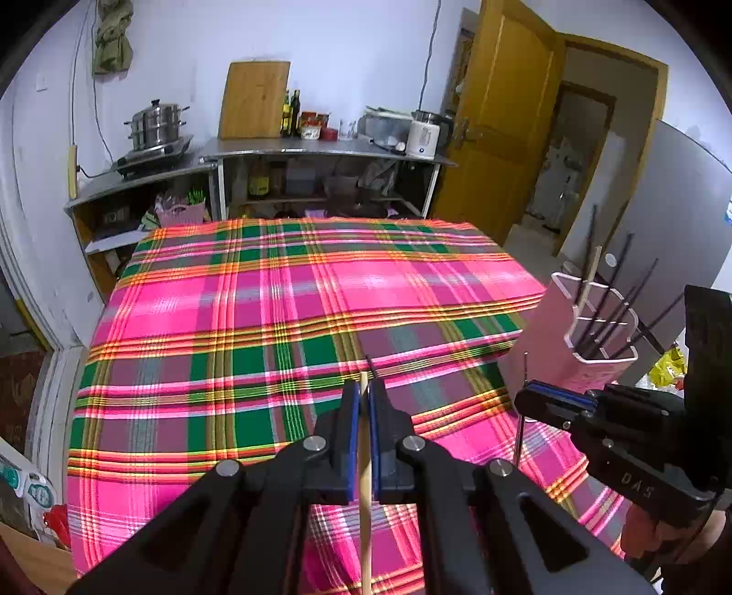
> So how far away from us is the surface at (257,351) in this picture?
about 28.4 cm
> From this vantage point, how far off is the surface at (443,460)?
about 7.0 cm
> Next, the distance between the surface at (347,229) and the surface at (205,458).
about 43.9 cm
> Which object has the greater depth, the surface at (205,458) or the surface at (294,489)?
the surface at (205,458)
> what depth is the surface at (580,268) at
about 223.4 cm
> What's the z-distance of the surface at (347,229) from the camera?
about 51.0 cm
